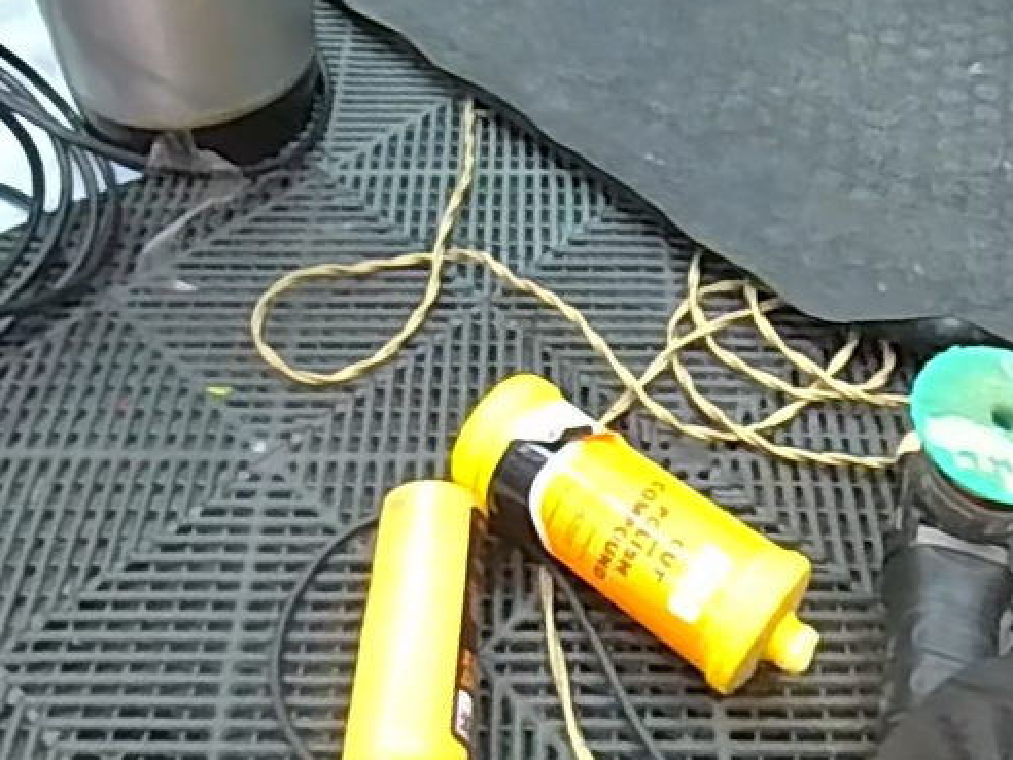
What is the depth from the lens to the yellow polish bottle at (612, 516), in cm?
66.5
